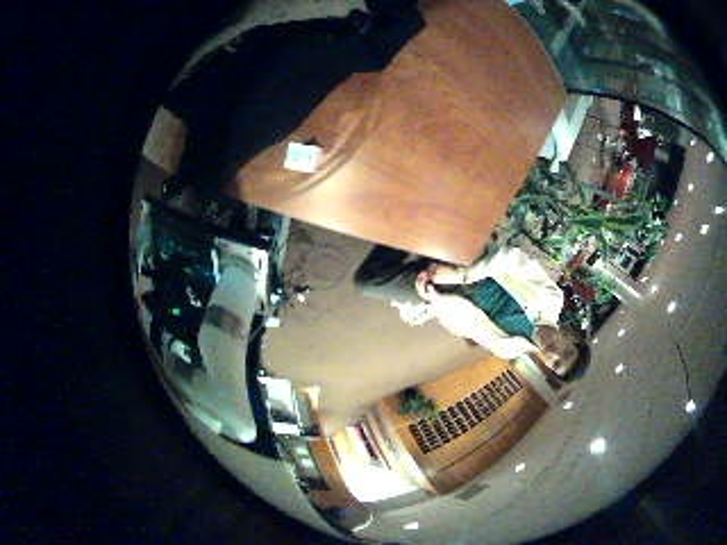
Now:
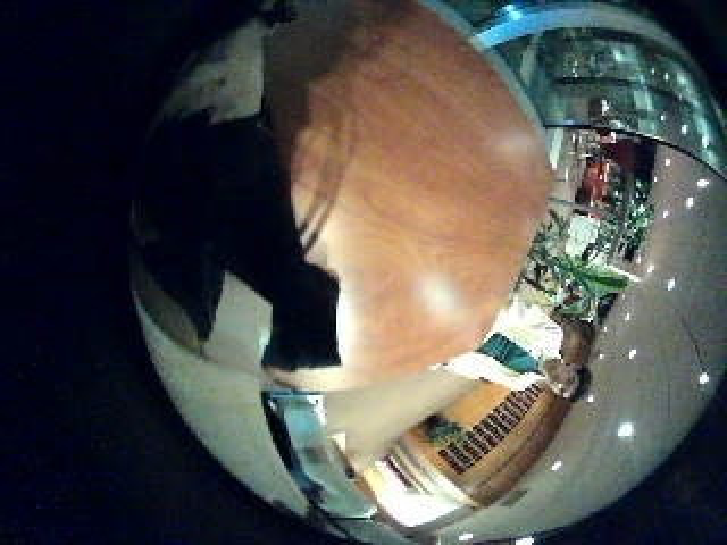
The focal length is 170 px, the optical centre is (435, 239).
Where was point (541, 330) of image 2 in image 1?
[541, 288]
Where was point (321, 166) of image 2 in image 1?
out of view
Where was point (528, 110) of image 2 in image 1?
[550, 68]
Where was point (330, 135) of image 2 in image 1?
out of view
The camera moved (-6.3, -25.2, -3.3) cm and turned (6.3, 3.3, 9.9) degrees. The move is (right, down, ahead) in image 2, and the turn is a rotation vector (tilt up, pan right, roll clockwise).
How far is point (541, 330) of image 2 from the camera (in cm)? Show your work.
Same point in image 1: (541, 288)
Lens distortion: too large to triangulate
Estimated depth: about 72.1 cm
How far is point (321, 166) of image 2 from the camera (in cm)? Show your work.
Same point in image 1: out of view, so can't triangulate
Estimated depth: about 13.1 cm
